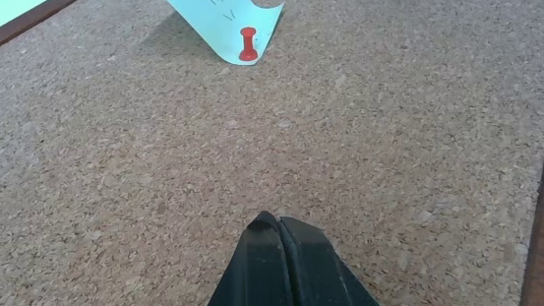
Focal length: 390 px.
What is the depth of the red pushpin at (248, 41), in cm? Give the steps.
Physical span ≈ 1.4 cm
Edges: (248, 27), (248, 60)
Span in the image = 60 - 27 = 33 px
Distance from the camera = focal length · physical span / span in the image = 390 · 1.4 / 33 = 16.5 cm
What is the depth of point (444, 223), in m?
0.104
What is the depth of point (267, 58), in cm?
16.8
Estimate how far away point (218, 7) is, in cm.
18.2
